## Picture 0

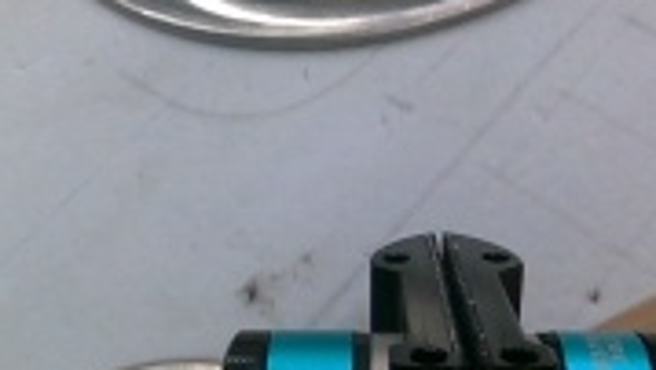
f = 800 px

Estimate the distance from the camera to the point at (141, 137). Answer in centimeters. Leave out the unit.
15
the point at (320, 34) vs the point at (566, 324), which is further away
point at (320, 34)
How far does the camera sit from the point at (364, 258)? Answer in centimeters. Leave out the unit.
13
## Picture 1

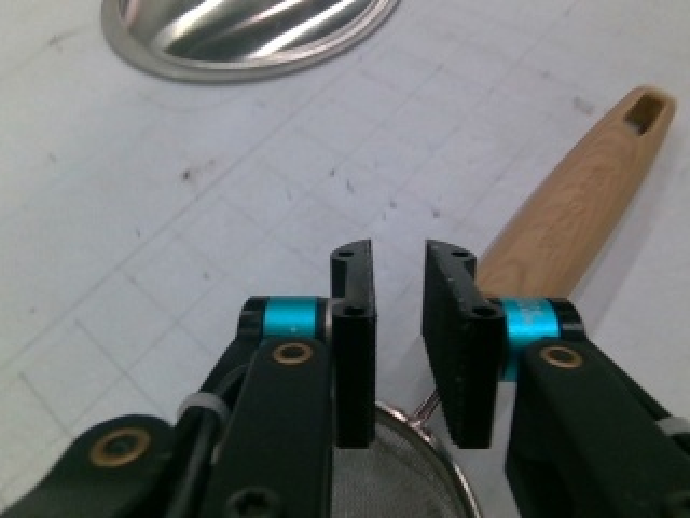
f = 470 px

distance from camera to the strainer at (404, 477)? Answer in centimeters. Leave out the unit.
9
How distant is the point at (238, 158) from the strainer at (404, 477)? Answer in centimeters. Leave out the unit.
12
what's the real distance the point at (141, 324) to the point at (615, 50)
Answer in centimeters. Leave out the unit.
20
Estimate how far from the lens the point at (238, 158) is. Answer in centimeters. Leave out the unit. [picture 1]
17
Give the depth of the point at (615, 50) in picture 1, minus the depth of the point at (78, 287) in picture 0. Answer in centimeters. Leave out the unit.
5
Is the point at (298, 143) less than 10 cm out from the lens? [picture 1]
no
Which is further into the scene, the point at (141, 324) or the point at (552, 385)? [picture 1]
point at (141, 324)
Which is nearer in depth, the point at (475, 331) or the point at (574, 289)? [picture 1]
point at (475, 331)
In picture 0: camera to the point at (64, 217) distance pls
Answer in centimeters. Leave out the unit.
14
